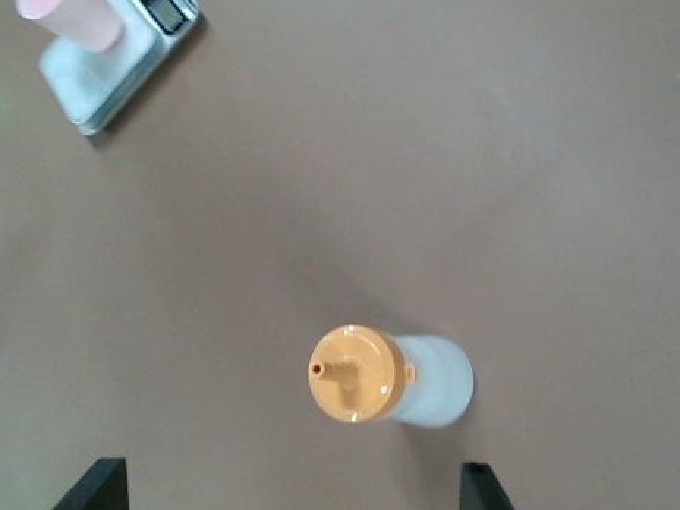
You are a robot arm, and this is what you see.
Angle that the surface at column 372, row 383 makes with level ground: 3 degrees
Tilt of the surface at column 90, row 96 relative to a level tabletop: 2 degrees
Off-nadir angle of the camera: 28 degrees
